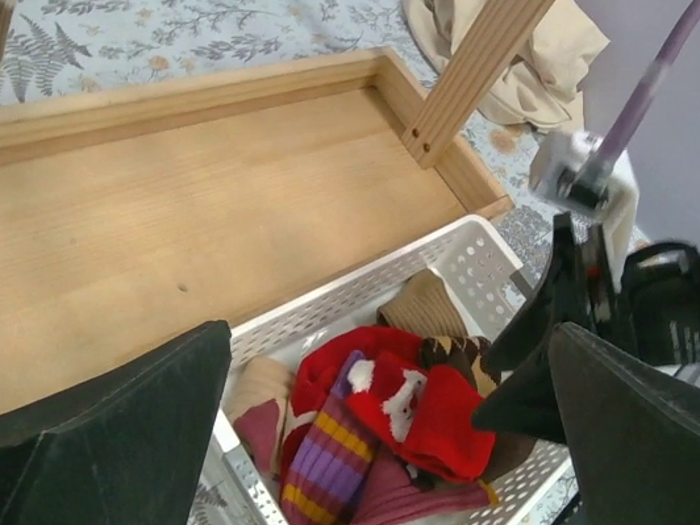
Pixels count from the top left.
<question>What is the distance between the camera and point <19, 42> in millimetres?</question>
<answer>528 mm</answer>
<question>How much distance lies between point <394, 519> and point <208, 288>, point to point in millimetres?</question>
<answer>228 mm</answer>
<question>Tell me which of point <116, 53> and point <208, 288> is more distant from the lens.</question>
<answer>Point <116, 53></answer>
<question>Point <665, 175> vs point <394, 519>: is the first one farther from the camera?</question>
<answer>Yes</answer>
